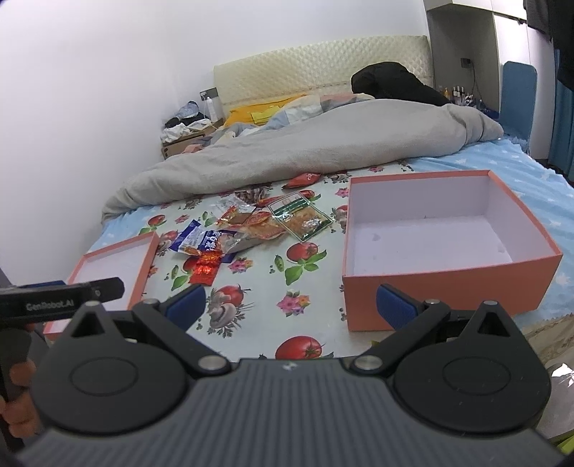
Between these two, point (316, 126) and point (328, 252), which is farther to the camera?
point (316, 126)

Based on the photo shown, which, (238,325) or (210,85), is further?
(210,85)

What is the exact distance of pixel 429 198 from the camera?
1.752ft

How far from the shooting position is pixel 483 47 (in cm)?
128.3

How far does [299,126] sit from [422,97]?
64.5 centimetres

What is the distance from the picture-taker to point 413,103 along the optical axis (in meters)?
0.99

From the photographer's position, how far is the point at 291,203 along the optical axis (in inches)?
26.68

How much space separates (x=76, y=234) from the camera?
1068 mm

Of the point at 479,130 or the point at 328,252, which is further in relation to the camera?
the point at 479,130

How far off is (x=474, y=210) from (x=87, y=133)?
5.879 ft

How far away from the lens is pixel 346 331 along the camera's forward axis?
1.226 ft

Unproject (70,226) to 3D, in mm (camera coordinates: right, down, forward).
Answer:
(-1144, 21, 1030)

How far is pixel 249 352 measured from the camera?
0.37m

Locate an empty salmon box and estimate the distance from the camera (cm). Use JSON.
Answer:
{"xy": [441, 248], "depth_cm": 47.0}

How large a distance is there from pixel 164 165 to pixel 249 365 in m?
1.09

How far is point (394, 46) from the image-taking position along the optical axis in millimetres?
1634

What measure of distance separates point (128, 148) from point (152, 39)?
109.4cm

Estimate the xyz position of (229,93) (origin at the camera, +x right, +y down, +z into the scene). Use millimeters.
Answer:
(-523, -1077, 2006)
